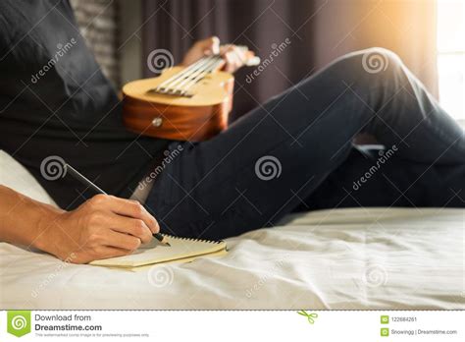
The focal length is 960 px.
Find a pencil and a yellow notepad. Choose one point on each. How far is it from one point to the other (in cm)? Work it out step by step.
Pencil: pixel (101, 191), depth ≈ 116.3 cm
Yellow notepad: pixel (166, 253), depth ≈ 110.7 cm
Difference across the image ≈ 10.8 cm
Depth difference = 116.3 - 110.7 = 5.6 cm
Total distance = sqrt(difference across the image^2 + depth difference^2) = sqrt(10.8^2 + 5.6^2) = 12.2 cm
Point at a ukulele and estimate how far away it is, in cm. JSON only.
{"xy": [181, 101], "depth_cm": 143.9}
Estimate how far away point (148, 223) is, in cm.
109.6
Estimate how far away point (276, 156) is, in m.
1.32
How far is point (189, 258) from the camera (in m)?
1.12
